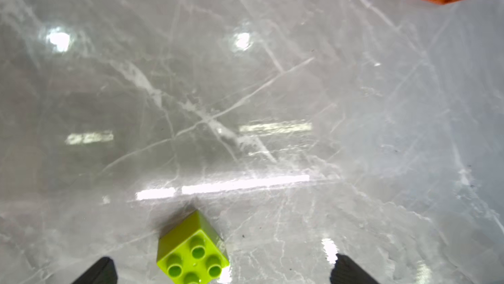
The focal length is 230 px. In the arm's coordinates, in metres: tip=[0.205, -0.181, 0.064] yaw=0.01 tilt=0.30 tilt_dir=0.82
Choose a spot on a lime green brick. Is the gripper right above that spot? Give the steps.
Lime green brick: pixel (192, 256)
Where the gripper would land: (207, 202)
Error right in the picture ~ -0.011 m
Error up in the picture ~ -0.018 m
Picture right, in the arm's axes = (cos(yaw), sin(yaw)) = (cos(0.01), sin(0.01)) = (1.000, 0.010)
Picture up, in the arm's axes = (-sin(yaw), cos(yaw)) = (-0.010, 1.000)
Move = error right * picture right + error up * picture up = -0.011 * (1.000, 0.010) + (-0.018) * (-0.010, 1.000) = (-0.011, -0.018) m
New position = tip + move = (0.205, -0.181) + (-0.011, -0.018) = (0.194, -0.199) m
Length of the move = sqrt((-0.011)**2 + (-0.018)**2) = 0.021 m
Lined up (within 0.02 m)? 0.021 >= 0.02, so no
